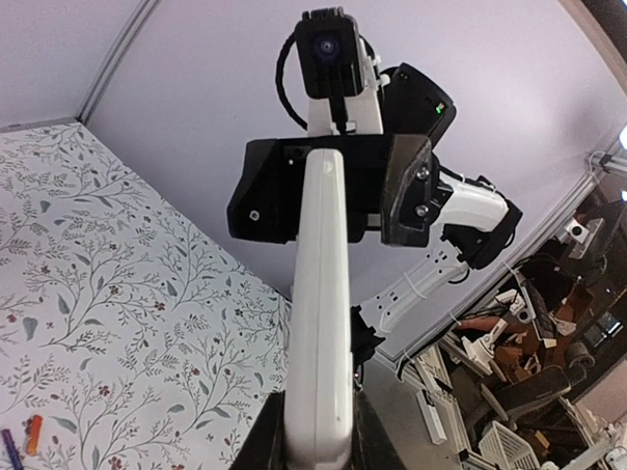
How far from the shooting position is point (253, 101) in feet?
2.29

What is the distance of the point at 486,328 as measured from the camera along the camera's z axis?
4.533 feet

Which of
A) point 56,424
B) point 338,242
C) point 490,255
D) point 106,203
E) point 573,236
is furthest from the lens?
point 573,236

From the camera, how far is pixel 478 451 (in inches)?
38.94

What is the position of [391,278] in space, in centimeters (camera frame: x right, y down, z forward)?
(18.1, 10.1, 80.4)

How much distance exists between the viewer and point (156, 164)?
0.76m

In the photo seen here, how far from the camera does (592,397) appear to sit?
7.909 feet

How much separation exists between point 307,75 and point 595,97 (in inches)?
31.93

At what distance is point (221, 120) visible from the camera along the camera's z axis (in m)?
0.72

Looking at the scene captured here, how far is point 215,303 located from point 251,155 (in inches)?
17.77

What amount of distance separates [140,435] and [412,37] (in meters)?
0.80

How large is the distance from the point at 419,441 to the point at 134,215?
29.66 inches

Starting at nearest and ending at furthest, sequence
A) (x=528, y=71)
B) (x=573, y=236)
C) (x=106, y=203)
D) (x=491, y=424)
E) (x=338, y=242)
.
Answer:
1. (x=338, y=242)
2. (x=106, y=203)
3. (x=528, y=71)
4. (x=573, y=236)
5. (x=491, y=424)

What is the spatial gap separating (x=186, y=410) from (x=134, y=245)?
0.30 meters

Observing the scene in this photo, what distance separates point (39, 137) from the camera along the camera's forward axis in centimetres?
53.7

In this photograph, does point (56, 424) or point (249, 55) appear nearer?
point (56, 424)

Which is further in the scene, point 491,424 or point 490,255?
point 491,424

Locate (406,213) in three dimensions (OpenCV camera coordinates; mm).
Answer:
(52, -12, 194)

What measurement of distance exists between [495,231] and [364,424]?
19.29 inches

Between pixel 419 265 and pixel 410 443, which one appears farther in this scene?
pixel 410 443

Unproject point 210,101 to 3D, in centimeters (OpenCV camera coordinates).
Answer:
(-22.3, -28.7, 70.4)

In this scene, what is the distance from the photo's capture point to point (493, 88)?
0.64m

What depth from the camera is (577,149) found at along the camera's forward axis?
0.65 metres
